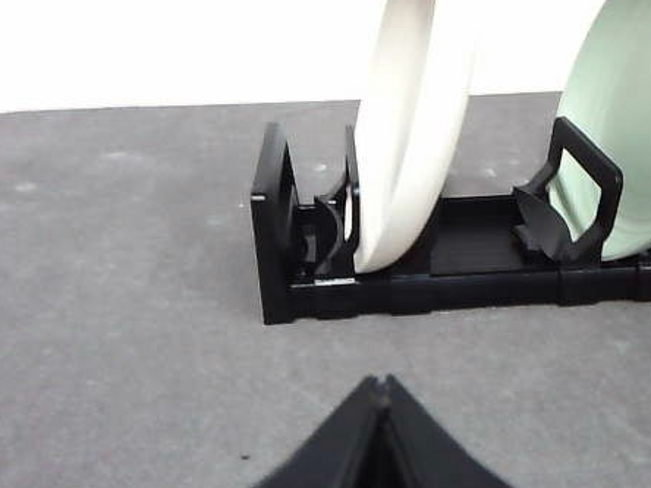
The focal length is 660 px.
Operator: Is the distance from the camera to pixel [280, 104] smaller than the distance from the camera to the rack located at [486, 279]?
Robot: no
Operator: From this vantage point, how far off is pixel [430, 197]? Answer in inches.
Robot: 12.2 in
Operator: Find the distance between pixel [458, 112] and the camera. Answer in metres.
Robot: 0.286 m
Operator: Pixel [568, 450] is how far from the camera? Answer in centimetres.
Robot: 27.6 cm
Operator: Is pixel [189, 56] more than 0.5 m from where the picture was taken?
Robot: yes
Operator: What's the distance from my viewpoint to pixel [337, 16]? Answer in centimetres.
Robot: 71.6 cm
